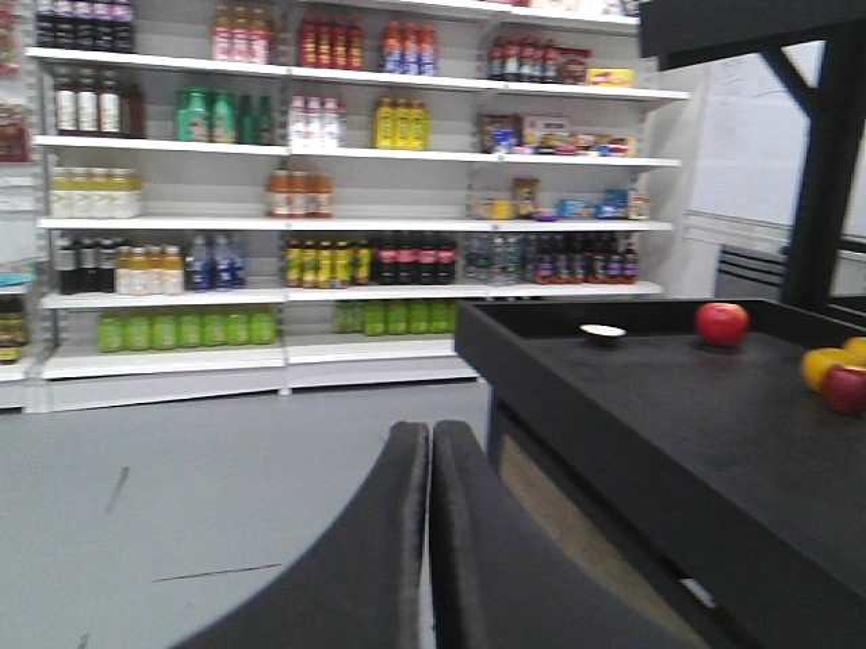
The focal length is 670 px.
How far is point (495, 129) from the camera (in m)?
2.952
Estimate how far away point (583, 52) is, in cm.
304.1
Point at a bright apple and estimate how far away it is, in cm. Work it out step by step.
Pixel: (720, 321)
Edges: (721, 303), (721, 345)
Size in pixels = 345 − 303 = 42 px
Real size ≈ 8.1 cm
Depth = focal length × real size ÷ size in pixels = 670 × 8.1 ÷ 42 = 129.2 cm
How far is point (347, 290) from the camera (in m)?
2.823
